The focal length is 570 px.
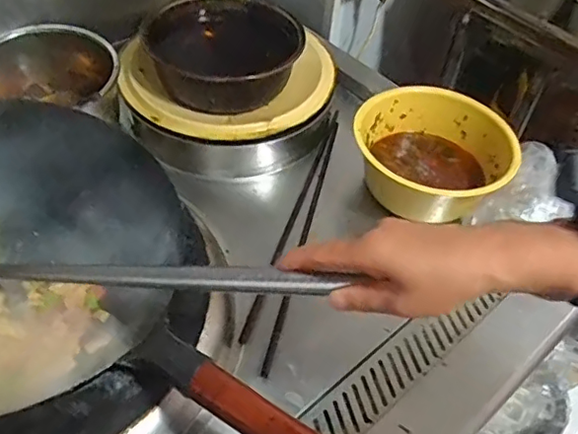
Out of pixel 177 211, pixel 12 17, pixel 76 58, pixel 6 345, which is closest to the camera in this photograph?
pixel 6 345

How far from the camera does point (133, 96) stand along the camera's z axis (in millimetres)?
781

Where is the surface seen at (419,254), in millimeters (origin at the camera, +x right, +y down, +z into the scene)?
(79, 23, 343)

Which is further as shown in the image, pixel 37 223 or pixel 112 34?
pixel 112 34

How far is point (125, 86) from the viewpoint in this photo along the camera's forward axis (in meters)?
0.789

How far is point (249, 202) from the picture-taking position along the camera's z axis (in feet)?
2.789

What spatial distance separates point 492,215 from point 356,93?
0.326 meters

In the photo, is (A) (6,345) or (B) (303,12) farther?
(B) (303,12)

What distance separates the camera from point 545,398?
108.4 centimetres

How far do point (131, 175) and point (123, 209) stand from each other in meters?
0.037

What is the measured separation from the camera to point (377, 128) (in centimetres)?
80.3

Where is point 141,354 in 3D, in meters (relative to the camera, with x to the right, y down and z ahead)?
(-0.122, 0.114, 0.473)

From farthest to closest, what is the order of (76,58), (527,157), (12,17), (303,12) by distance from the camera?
(303,12), (12,17), (76,58), (527,157)

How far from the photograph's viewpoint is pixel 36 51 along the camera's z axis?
808 mm

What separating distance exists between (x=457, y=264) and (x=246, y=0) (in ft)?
2.031

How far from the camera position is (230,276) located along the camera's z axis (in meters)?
0.406

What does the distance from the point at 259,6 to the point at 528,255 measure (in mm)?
621

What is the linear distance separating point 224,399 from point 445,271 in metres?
0.218

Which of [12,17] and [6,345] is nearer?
[6,345]

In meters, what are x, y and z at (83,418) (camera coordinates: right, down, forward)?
(-0.178, 0.175, 0.494)

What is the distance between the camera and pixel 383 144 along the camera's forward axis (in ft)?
2.628

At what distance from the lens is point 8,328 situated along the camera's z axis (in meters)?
0.502

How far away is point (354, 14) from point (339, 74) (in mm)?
116
